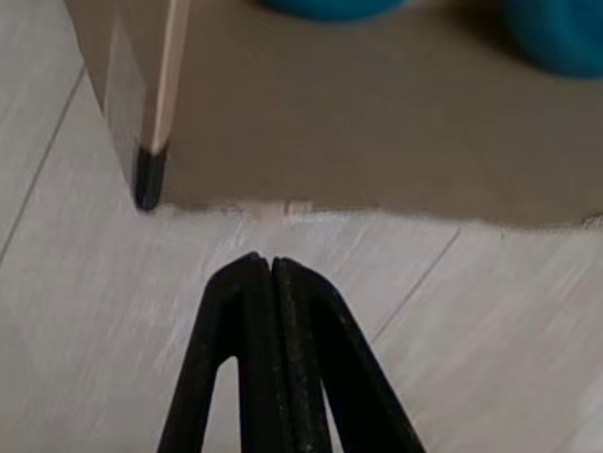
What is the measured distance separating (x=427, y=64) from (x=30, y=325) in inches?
7.75

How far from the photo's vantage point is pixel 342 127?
0.845 ft

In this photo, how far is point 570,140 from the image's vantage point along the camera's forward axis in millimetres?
284

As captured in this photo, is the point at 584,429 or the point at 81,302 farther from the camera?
the point at 584,429

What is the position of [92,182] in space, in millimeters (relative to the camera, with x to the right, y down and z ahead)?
(-82, -17, 337)

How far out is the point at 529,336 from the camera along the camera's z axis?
0.480 meters

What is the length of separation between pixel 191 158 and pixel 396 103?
0.079m

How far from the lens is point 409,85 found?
0.943ft

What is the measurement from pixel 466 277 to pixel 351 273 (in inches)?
2.42

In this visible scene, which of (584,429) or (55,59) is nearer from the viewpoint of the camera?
(55,59)

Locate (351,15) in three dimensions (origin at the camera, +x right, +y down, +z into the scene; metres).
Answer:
(0.015, -0.069, 0.304)

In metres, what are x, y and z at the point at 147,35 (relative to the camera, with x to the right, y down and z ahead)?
(-0.034, -0.041, 0.192)

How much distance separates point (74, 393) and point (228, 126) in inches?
8.32

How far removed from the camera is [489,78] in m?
0.303

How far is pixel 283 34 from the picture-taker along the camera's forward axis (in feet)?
0.964

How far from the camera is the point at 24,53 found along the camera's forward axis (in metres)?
0.298

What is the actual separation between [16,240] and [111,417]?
4.79 inches

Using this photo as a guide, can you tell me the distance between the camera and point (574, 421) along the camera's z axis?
549mm

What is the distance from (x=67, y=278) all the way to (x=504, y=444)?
31.0 cm

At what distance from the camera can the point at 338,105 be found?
0.875 feet
